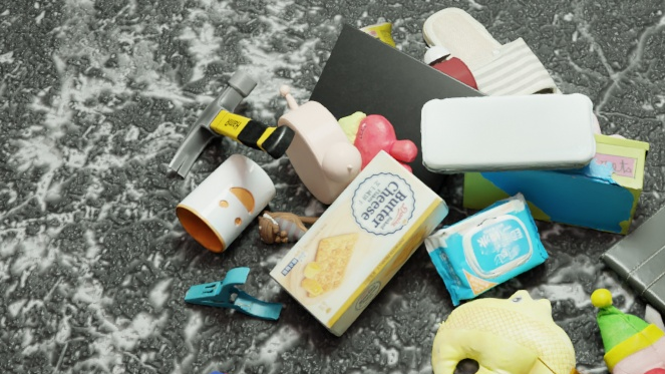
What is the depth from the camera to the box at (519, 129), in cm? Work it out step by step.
Edges: (421, 136), (597, 128)
Physical size across the line of sight ≈ 21.4 cm
Size in pixels = sqrt((597 - 421)^2 + (136 - 128)^2) = 176 px
Focal length ≈ 920 px
Depth = focal length * physical size / size in pixels = 920 * 21.4 / 176 = 111.9 cm
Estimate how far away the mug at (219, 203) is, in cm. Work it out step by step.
Edges: (192, 237), (261, 167)
Physical size across the line of sight ≈ 12.7 cm
Size in pixels = sqrt((261 - 192)^2 + (237 - 167)^2) = 98 px
Depth = focal length * physical size / size in pixels = 920 * 12.7 / 98 = 119.2 cm
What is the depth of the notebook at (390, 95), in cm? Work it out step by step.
Edges: (346, 24), (480, 95)
Physical size across the line of sight ≈ 20.6 cm
Size in pixels = sqrt((480 - 346)^2 + (95 - 24)^2) = 152 px
Depth = focal length * physical size / size in pixels = 920 * 20.6 / 152 = 124.7 cm
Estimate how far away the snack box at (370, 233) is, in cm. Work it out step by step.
Edges: (419, 179), (303, 307)
Physical size across the line of sight ≈ 21.0 cm
Size in pixels = sqrt((419 - 303)^2 + (307 - 179)^2) = 173 px
Depth = focal length * physical size / size in pixels = 920 * 21.0 / 173 = 111.7 cm
